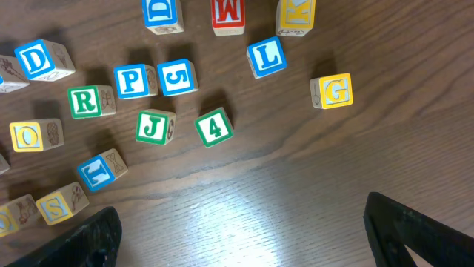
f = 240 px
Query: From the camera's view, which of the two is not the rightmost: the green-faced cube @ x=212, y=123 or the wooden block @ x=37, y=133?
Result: The wooden block.
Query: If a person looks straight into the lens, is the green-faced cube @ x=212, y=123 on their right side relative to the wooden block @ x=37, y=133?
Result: No.
